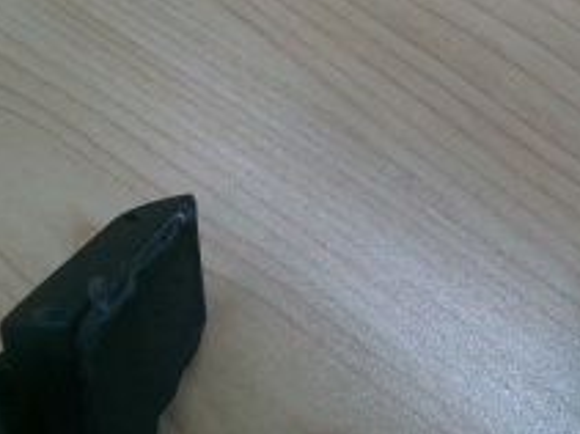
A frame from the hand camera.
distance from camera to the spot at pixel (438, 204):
11.1 centimeters
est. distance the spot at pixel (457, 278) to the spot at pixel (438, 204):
1.5 centimeters
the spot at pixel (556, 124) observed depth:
11.4 centimeters
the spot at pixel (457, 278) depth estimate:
10.3 centimeters
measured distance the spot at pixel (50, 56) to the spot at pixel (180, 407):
8.5 centimeters
